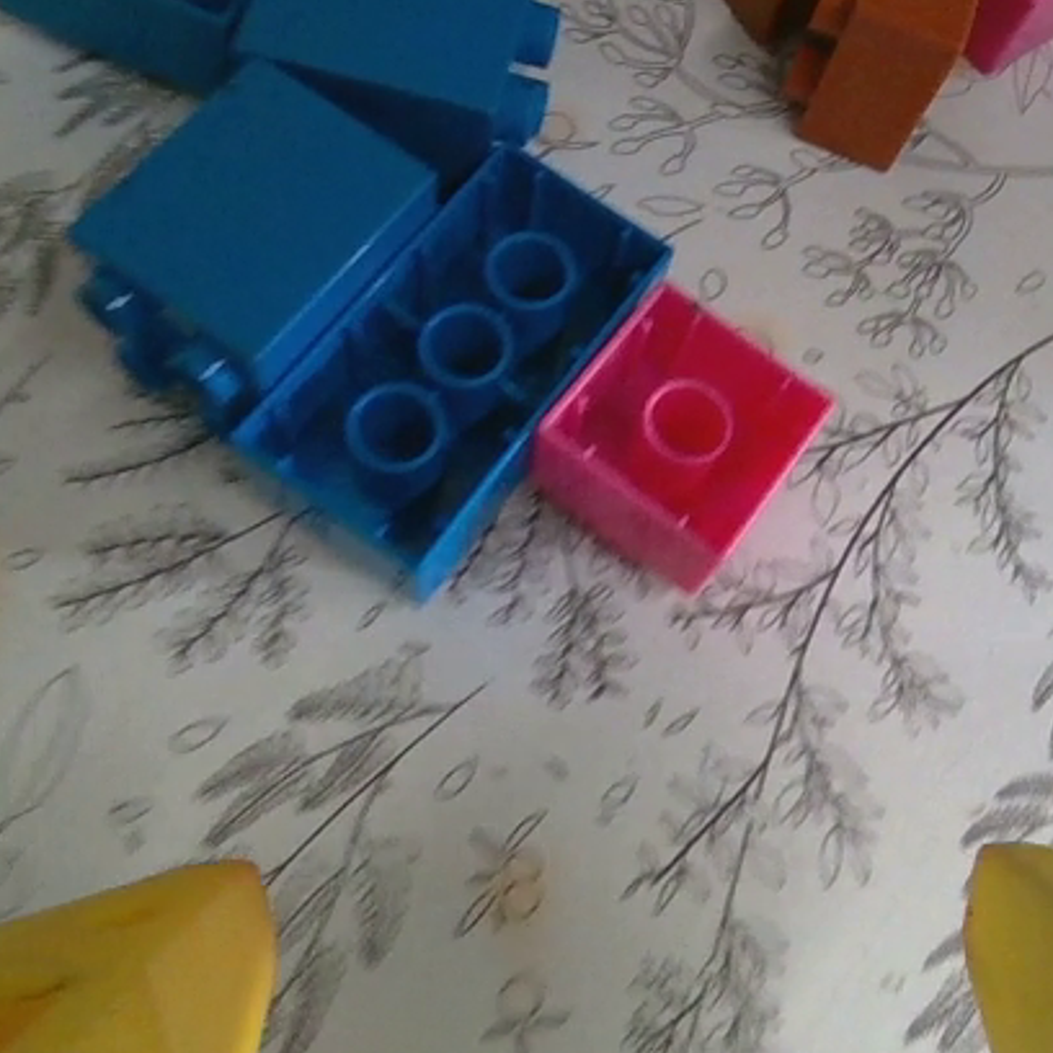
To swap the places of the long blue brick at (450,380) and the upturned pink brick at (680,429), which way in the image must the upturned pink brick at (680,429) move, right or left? left
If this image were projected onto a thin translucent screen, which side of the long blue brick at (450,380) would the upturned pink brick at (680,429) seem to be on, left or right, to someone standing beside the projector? right
